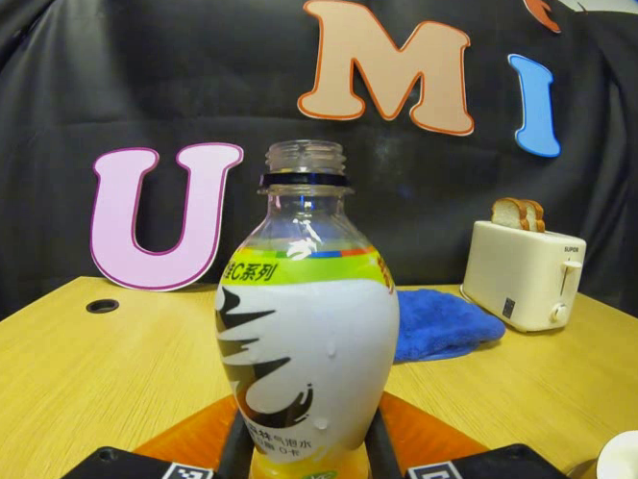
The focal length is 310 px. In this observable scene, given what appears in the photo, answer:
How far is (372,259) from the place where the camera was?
0.090 metres

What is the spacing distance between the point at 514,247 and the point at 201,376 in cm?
44.0

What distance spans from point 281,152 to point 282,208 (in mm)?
21

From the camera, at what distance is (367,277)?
0.085 m

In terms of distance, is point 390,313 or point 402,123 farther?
point 402,123

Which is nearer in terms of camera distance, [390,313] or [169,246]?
[390,313]

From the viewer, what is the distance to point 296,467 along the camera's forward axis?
8.7 centimetres

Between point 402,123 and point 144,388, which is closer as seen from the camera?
point 144,388

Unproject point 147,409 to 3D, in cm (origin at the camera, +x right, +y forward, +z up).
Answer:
(-13.7, 18.2, -15.2)

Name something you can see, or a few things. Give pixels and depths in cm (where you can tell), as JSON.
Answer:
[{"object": "bottle", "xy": [308, 340], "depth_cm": 7.5}, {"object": "cup", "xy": [629, 461]}, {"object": "table", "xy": [61, 380], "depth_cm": 18.1}]

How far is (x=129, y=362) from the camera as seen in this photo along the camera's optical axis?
245 mm

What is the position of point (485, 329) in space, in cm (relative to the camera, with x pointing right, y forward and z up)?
(19.7, 30.8, -11.6)

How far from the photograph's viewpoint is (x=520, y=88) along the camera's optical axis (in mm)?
523

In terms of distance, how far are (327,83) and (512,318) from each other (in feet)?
1.684

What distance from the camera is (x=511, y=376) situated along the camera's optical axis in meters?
0.249

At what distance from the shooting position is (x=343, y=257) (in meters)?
0.084

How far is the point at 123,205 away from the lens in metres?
0.446

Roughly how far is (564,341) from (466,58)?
634 millimetres
